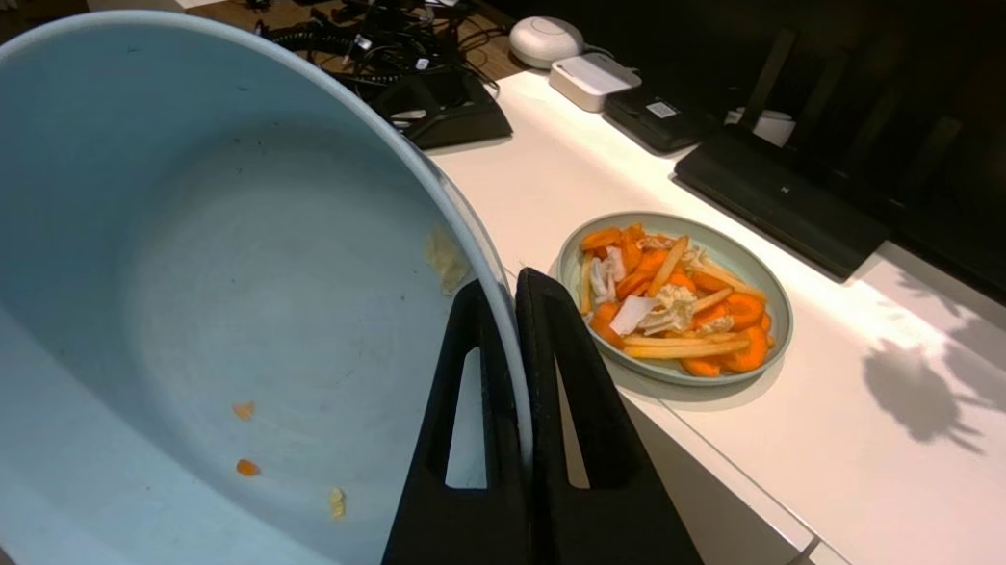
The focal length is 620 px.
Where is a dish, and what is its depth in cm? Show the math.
Position in the image: (700, 345)
Edge pixels: (561, 251), (786, 348)
Span in pixels = sqrt((786 - 561)**2 + (348 - 251)**2) = 245 px
Actual span ~ 19.9 cm
Distance = focal length * actual span / span in pixels = 620 * 19.9 / 245 = 50.4 cm
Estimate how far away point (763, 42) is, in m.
0.672
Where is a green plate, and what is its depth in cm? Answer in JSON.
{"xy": [725, 250], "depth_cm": 57.0}
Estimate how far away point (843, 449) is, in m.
0.462
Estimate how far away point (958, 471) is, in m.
0.457
